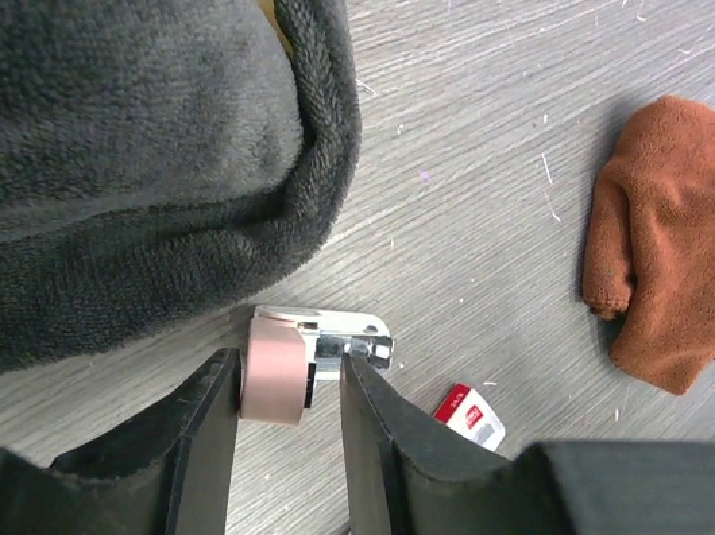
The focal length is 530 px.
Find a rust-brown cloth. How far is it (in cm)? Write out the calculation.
Pixel: (656, 241)
Endpoints: (654, 103), (654, 384)
Apparent span = 384 - 103 = 281 px
True span ~ 15.8 cm
Distance from the camera = focal length * true span / apparent span = 530 * 15.8 / 281 = 29.8 cm
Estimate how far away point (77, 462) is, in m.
0.072
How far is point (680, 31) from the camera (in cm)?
30.9
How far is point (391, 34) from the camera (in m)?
0.214
